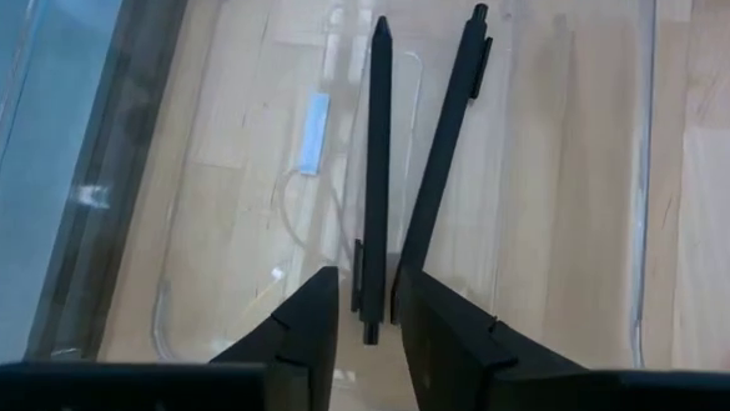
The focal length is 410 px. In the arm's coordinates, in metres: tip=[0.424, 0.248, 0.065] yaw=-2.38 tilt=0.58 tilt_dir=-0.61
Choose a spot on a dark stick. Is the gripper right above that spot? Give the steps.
Dark stick: at (476, 45)
Where the gripper would land: (378, 295)
Gap right in the picture ~ 0.047 m
Gap up in the picture ~ 0.110 m
Picture right, in the arm's axes = (cos(yaw), sin(yaw)) = (cos(-2.38), sin(-2.38)) = (-0.724, -0.690)
Picture up, in the arm's axes = (-sin(yaw), cos(yaw)) = (0.690, -0.724)
Move = gap right * picture right + gap up * picture up = 0.047 * (-0.724, -0.690) + 0.110 * (0.690, -0.724) = (0.042, -0.112) m
Goal = tip + move = (0.424, 0.248) + (0.042, -0.112) = (0.466, 0.136) m
Length of the move = sqrt(0.042**2 + (-0.112)**2) = 0.120 m
Lined up (within 0.02 m)? 0.120 >= 0.02, so no
